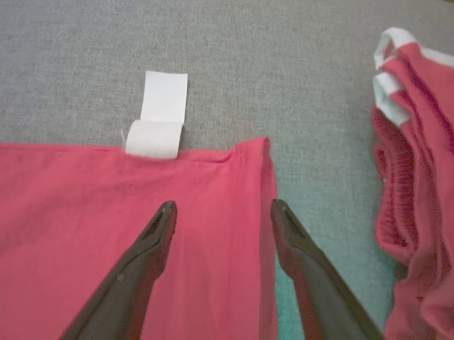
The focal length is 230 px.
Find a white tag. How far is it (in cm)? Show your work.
Pixel: (155, 131)
Edge pixels: (141, 110), (184, 119)
Apparent size = sqrt((184 - 141)^2 + (119 - 110)^2) = 44 px
Real size ≈ 2.5 cm
Distance from the camera = focal length * real size / apparent size = 230 * 2.5 / 44 = 13.1 cm
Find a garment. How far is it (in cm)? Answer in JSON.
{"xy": [35, 211], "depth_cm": 11.7}
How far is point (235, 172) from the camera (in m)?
0.122
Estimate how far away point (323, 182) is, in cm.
13.1
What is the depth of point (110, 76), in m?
0.139
